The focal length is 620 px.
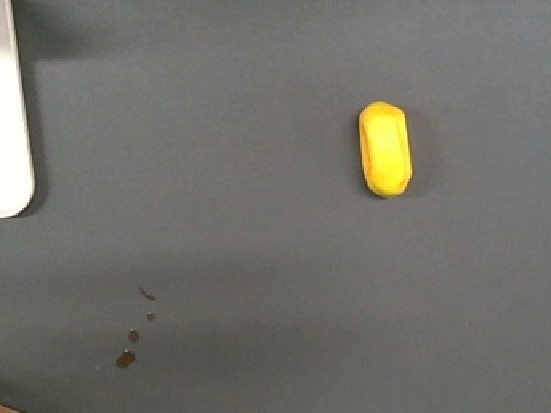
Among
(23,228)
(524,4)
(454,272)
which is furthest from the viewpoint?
(23,228)

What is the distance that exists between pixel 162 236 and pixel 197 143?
0.313 ft

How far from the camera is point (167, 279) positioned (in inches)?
23.79

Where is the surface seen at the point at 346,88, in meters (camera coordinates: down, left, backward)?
(-0.105, -0.064, -0.550)

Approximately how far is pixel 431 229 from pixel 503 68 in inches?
6.25

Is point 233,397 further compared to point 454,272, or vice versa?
point 233,397

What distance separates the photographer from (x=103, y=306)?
24.31 inches

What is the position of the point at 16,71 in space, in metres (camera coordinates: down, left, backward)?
(-0.122, 0.231, -0.582)

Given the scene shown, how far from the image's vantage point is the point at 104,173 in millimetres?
592

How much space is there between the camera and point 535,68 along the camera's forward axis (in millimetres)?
526

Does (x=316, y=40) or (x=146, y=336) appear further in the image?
(x=146, y=336)

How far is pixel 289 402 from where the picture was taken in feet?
2.013

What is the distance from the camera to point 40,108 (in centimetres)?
58.8

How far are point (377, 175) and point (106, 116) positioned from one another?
0.253m

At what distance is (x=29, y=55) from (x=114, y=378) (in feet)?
1.044

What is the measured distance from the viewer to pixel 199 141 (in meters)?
0.575

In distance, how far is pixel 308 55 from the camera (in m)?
0.549

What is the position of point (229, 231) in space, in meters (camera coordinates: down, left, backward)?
(0.024, 0.041, -0.588)

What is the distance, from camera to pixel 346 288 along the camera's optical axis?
58.5 centimetres

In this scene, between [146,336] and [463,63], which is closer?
[463,63]

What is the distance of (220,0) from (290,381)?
1.195 feet

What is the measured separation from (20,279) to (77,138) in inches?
6.00

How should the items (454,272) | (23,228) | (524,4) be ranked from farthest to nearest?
(23,228), (454,272), (524,4)
